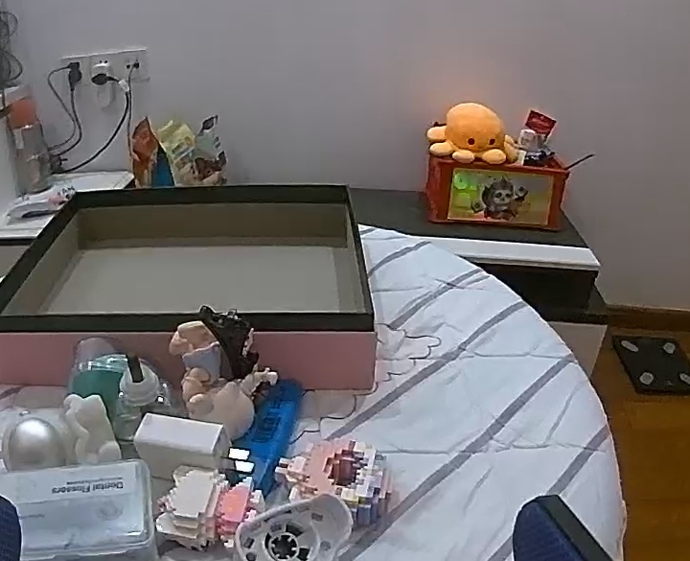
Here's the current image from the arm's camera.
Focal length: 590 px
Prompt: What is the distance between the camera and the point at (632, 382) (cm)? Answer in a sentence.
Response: From the viewpoint of this photo, the point at (632, 382) is 156 cm away.

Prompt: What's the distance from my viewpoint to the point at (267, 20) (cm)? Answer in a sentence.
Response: Relative to the camera, the point at (267, 20) sits at a depth of 139 cm.

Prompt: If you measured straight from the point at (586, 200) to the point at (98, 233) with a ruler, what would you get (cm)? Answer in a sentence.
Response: Measured point to point, the point at (586, 200) and the point at (98, 233) are 142 cm apart.

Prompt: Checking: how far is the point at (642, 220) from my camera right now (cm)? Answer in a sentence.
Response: The estimated depth of the point at (642, 220) from the camera is 163 cm.

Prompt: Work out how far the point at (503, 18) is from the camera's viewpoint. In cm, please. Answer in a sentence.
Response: The distance between the camera and the point at (503, 18) comes out to 138 cm.

